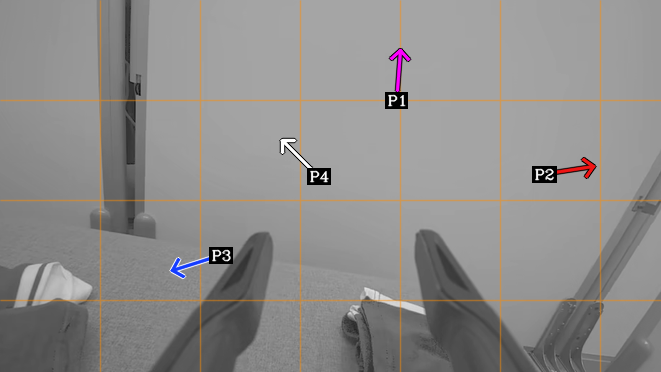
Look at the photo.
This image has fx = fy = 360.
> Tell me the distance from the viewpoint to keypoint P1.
about 60.4 cm
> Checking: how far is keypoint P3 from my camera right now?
about 37.2 cm
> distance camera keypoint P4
about 65.6 cm
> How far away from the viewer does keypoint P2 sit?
about 68.7 cm
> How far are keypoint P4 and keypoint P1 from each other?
about 26.0 cm
